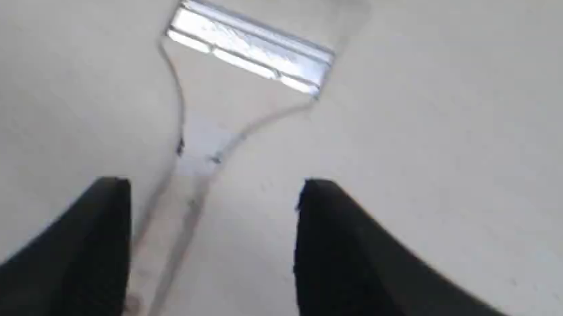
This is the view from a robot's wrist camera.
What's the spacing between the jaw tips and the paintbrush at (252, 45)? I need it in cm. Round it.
23
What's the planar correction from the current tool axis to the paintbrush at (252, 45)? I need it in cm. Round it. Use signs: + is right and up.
2, -3
